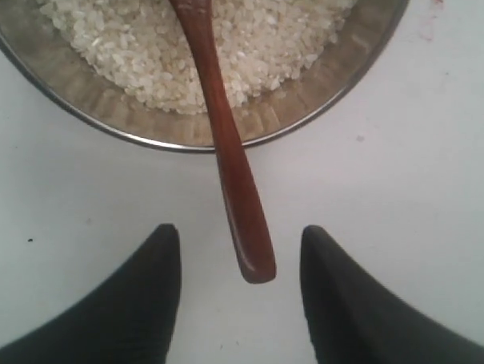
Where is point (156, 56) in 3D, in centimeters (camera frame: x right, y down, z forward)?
(-3.4, -5.0, 15.7)

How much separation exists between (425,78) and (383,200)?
0.08 metres

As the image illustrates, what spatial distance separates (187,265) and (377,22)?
0.20 m

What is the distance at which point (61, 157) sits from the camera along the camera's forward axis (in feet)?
0.73

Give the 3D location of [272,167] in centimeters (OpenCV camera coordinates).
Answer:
(1.9, -0.9, 24.5)

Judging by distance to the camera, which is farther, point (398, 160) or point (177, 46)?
point (398, 160)

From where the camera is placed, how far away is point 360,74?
0.14 metres

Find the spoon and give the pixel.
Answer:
(237, 186)

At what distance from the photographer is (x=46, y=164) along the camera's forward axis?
0.22 meters

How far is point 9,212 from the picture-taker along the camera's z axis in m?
0.24

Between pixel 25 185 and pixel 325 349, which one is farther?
pixel 25 185

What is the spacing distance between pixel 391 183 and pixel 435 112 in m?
0.05

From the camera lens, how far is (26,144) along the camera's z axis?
214 mm

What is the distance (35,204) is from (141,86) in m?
0.12

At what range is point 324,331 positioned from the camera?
0.10 metres

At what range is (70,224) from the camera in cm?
24.6

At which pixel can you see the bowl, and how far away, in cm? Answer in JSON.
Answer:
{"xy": [106, 97], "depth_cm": 15.0}

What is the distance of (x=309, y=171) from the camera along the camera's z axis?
0.820 feet

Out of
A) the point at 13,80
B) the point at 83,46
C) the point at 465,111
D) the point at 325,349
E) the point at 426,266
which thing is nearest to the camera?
the point at 325,349
